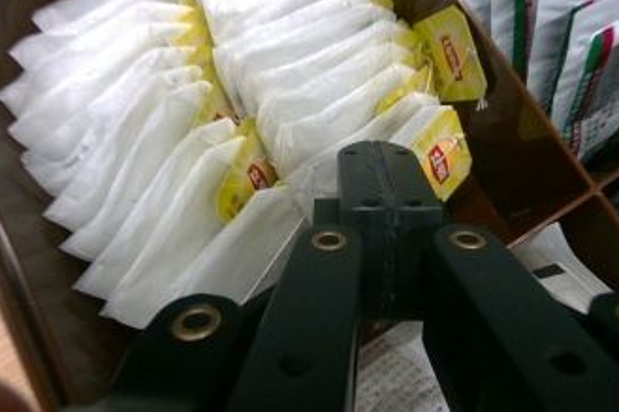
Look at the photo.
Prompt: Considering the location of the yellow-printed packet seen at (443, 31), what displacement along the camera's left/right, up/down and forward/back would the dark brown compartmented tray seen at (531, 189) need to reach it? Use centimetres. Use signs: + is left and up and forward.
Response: (2.6, 4.9, 0.3)

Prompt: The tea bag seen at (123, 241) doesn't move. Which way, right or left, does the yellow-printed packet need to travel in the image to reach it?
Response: left

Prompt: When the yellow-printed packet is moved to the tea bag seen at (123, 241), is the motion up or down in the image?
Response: down

